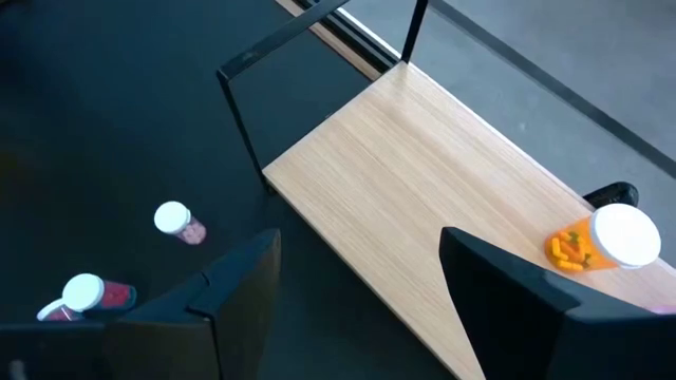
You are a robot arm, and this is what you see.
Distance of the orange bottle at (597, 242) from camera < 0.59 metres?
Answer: yes
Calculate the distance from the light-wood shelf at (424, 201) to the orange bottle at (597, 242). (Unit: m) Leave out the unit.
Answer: 0.130
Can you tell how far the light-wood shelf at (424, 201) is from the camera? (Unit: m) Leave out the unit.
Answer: 0.314
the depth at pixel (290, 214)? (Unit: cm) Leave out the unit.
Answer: 35.0
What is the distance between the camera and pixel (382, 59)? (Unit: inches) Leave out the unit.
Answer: 16.3
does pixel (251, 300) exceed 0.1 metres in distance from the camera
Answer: no
